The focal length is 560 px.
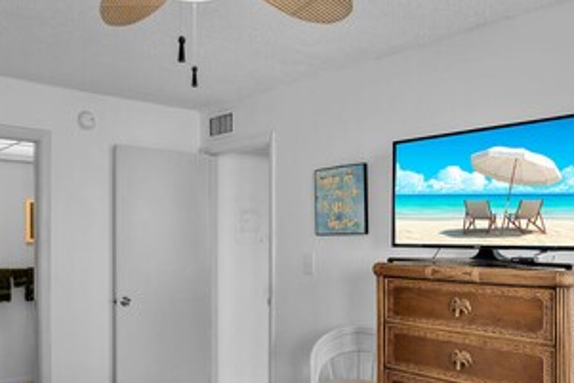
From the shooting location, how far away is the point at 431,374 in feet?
7.61

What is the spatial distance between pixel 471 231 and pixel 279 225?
153cm

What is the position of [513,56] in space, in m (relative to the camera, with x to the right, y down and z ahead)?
(1.05, -0.61, 2.66)

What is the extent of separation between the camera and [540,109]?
2553mm

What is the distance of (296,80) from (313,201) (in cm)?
80

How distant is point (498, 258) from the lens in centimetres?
234

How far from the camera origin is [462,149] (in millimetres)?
2593

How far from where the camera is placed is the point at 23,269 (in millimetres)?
5141

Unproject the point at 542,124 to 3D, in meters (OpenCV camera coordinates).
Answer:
(1.03, -0.26, 2.31)

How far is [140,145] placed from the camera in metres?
4.19

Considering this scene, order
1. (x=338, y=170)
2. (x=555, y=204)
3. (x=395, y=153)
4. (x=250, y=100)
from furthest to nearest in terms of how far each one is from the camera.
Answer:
(x=250, y=100) → (x=338, y=170) → (x=395, y=153) → (x=555, y=204)

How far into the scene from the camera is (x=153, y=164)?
4124 millimetres

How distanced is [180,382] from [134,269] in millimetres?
938

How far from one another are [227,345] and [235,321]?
0.71 feet

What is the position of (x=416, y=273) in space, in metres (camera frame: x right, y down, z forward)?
(0.55, 0.36, 2.38)

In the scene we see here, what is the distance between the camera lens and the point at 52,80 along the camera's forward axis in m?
3.65

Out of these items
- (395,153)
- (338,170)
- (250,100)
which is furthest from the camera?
(250,100)

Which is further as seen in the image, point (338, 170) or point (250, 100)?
point (250, 100)

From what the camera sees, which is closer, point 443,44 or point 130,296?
point 443,44

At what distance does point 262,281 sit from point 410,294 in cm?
263

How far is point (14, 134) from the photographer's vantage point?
3.58m

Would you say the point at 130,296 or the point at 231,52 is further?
the point at 130,296

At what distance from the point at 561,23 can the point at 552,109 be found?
365 mm
